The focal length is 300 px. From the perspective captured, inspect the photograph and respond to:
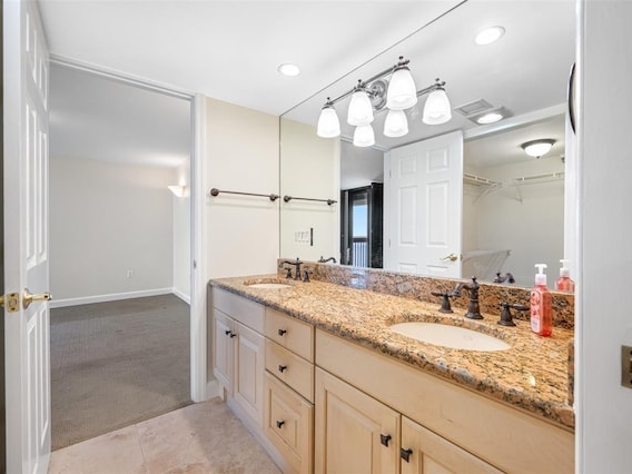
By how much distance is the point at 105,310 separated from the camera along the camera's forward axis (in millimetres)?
4315

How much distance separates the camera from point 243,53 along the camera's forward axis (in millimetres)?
1645

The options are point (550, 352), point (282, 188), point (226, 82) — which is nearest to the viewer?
point (550, 352)

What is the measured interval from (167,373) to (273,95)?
234 cm

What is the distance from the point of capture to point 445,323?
121 cm

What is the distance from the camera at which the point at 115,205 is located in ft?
16.1

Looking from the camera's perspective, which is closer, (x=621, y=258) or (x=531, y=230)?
(x=621, y=258)

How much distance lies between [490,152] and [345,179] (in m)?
0.94

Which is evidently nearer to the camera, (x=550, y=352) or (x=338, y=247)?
(x=550, y=352)

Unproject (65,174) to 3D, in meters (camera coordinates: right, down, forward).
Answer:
(-3.72, -0.94, 4.50)

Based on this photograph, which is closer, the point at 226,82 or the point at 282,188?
the point at 226,82

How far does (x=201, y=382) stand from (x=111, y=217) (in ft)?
13.1

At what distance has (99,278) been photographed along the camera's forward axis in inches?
190

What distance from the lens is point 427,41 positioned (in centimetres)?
146

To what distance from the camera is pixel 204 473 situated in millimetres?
1468

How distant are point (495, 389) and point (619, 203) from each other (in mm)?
453

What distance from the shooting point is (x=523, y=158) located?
1.21 metres

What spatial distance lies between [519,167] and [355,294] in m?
0.96

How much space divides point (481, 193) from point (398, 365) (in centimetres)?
88

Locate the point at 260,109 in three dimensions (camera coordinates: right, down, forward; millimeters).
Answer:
(-431, -999, 2360)

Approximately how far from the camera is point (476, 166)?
1.37 meters

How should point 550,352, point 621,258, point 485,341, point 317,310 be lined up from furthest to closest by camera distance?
point 317,310, point 485,341, point 550,352, point 621,258

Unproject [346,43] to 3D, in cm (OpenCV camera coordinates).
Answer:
(16, -100, 156)
